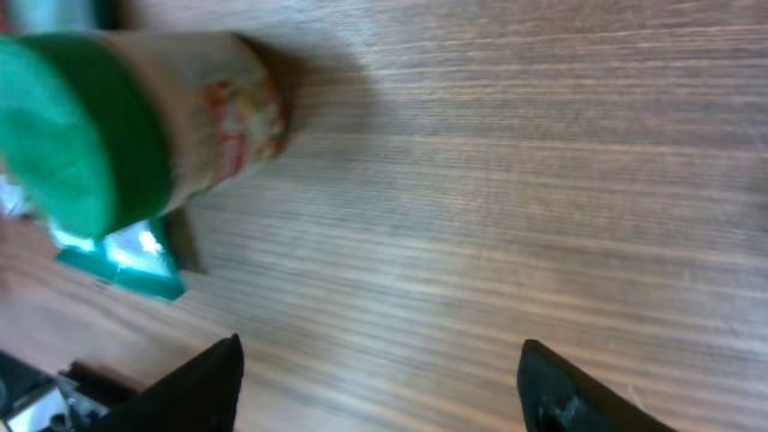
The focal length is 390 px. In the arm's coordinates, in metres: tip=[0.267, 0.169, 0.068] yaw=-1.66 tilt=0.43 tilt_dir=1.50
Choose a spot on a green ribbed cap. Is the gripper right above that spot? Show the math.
Green ribbed cap: at (84, 144)
Where the gripper would land: (462, 225)
Error right in the picture ≈ -0.090 m
Error up in the picture ≈ 0.044 m
Picture right, in the arm's axes = (cos(yaw), sin(yaw)) = (cos(-1.66), sin(-1.66)) = (-0.089, -0.996)
Picture up, in the arm's axes = (-sin(yaw), cos(yaw)) = (0.996, -0.089)
Move = error right × picture right + error up × picture up = -0.090 × (-0.089, -0.996) + 0.044 × (0.996, -0.089) = (0.052, 0.086) m
New position = tip + move = (0.267, 0.169) + (0.052, 0.086) = (0.319, 0.255) m
Length of the move = √(0.052² + 0.086²) = 0.100 m
Lined up (within 0.02 m)? 0.100 ≥ 0.02, so no
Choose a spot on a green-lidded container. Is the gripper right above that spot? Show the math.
Green-lidded container: at (142, 119)
Where the gripper would land: (462, 225)
Error right in the picture ≈ -0.087 m
Error up in the picture ≈ 0.048 m
Picture right, in the arm's axes = (cos(yaw), sin(yaw)) = (cos(-1.66), sin(-1.66)) = (-0.089, -0.996)
Picture up, in the arm's axes = (-sin(yaw), cos(yaw)) = (0.996, -0.089)
Move = error right × picture right + error up × picture up = -0.087 × (-0.089, -0.996) + 0.048 × (0.996, -0.089) = (0.056, 0.082) m
New position = tip + move = (0.267, 0.169) + (0.056, 0.082) = (0.323, 0.251) m
Length of the move = √(0.056² + 0.082²) = 0.099 m
Lined up (within 0.02 m)? 0.099 ≥ 0.02, so no
